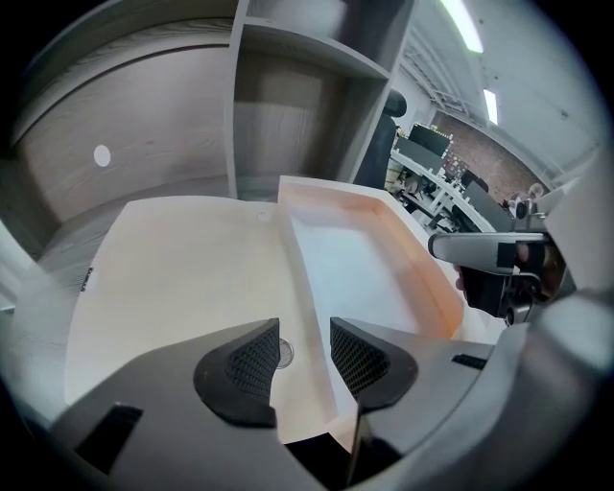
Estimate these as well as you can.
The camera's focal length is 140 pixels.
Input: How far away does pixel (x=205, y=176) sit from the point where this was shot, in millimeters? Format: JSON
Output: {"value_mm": 284}
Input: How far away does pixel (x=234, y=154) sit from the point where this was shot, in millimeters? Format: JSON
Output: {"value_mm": 186}
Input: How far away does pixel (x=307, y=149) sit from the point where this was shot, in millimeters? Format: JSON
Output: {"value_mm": 339}
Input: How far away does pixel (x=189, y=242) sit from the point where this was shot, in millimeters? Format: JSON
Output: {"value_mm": 161}
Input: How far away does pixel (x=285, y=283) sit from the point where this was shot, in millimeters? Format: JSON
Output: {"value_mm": 169}
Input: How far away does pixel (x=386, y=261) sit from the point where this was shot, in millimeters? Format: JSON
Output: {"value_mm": 226}
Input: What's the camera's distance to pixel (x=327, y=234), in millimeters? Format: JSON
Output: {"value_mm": 239}
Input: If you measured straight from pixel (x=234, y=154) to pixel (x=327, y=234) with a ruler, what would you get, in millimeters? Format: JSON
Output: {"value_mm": 195}
